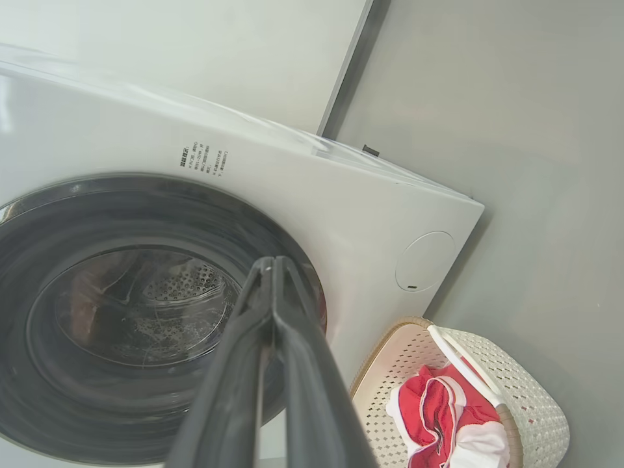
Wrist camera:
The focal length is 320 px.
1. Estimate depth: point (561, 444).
36.4 centimetres or so.
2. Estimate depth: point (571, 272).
42.9 centimetres or so.
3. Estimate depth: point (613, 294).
38.3 centimetres or so.
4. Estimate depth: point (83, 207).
32.2 centimetres or so.
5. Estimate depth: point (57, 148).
30.3 centimetres or so.
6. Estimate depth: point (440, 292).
60.5 centimetres or so.
